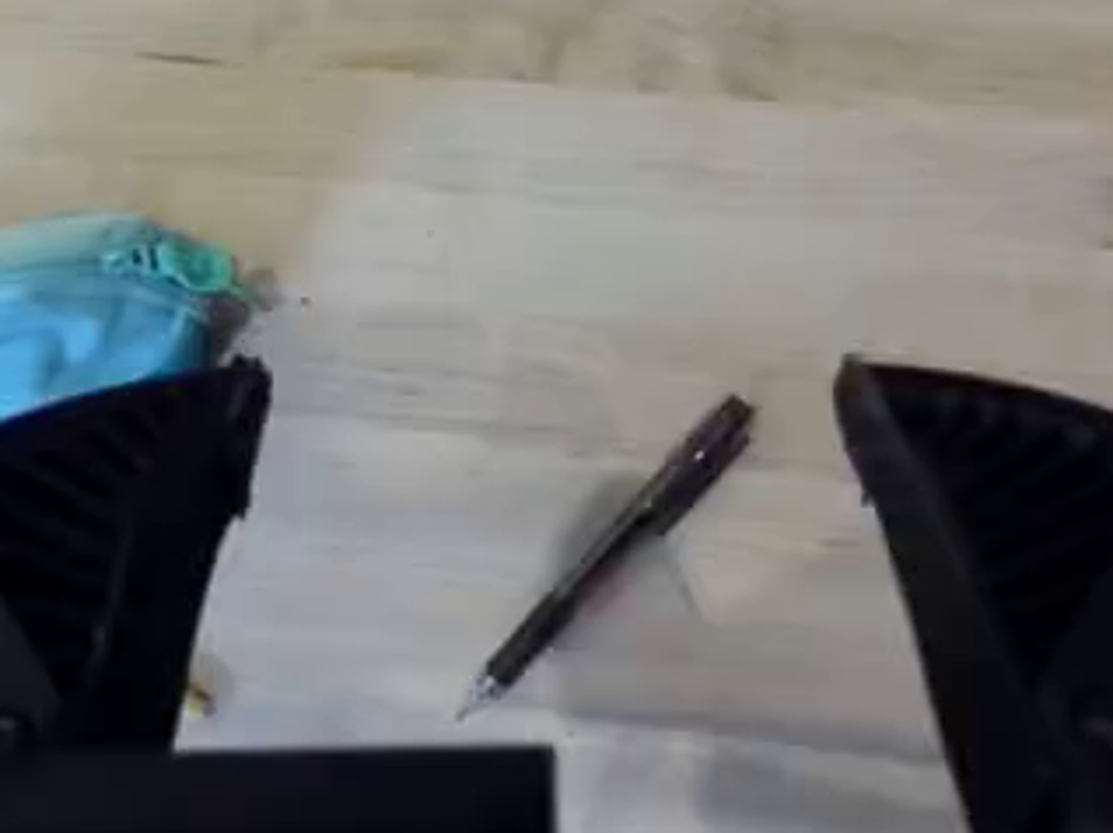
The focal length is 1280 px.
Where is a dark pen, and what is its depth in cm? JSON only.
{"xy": [715, 439], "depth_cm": 44.6}
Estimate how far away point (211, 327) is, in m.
0.488
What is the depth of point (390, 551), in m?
0.461
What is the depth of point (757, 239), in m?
0.468
